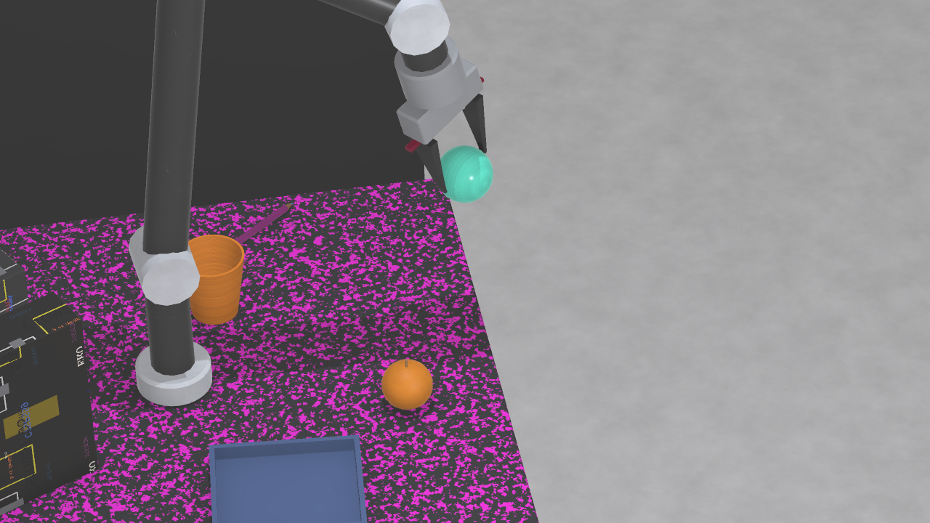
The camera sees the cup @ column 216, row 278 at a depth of 4.09 meters.
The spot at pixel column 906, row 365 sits 5.15 meters from the camera.
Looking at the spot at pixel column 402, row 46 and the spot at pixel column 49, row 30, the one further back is the spot at pixel column 49, row 30.
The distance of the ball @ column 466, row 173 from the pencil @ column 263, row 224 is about 0.41 meters.
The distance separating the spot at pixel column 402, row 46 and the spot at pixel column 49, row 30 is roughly 0.78 meters.
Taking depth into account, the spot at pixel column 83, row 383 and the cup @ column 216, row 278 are 0.28 meters apart.
